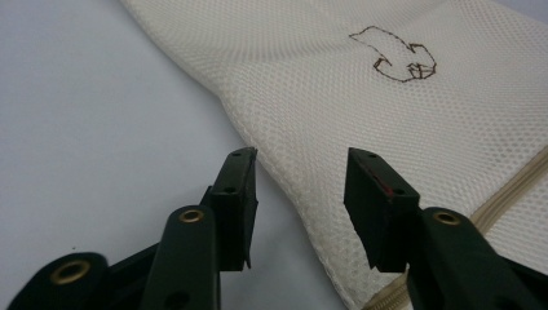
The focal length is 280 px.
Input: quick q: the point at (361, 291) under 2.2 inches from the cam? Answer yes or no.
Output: no
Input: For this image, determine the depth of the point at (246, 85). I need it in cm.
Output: 18 centimeters
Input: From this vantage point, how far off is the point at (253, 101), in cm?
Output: 17 centimeters
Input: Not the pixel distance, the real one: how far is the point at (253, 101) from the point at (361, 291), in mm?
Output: 117 millimeters
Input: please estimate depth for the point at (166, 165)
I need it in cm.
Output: 14 centimeters
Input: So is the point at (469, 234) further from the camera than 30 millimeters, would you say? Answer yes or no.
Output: yes
